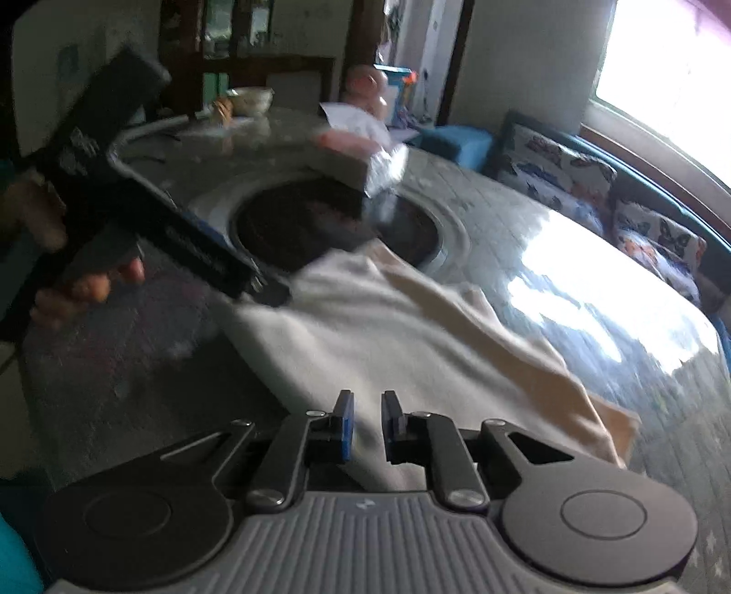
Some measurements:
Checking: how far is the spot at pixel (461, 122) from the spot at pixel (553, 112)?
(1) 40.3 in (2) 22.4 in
2
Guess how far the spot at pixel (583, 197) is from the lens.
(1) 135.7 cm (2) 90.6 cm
1
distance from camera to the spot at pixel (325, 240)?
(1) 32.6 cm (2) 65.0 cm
1
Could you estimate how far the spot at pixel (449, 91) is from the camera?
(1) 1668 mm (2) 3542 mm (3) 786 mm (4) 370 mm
1
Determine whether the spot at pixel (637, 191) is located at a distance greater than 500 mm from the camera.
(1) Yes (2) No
1
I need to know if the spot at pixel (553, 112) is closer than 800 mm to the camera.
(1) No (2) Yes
1
